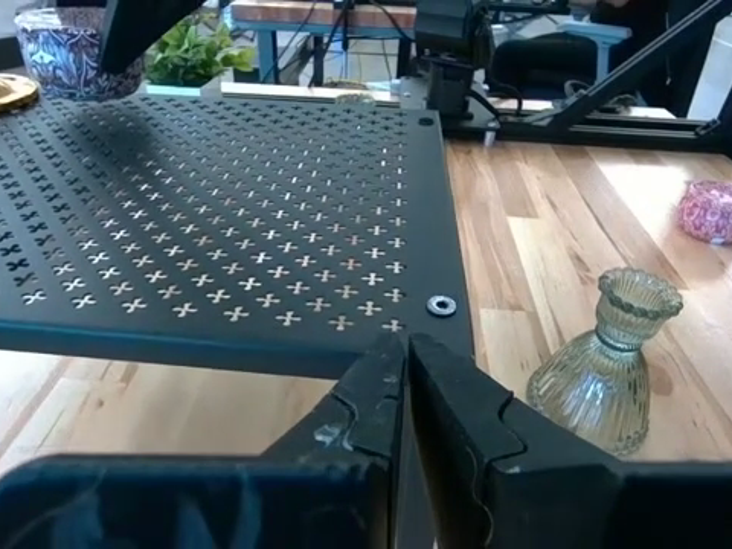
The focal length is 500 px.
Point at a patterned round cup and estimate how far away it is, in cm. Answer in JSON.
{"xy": [719, 211], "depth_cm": 45.1}
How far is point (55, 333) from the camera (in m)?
0.15
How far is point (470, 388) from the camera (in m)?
0.08
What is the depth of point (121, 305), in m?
0.15
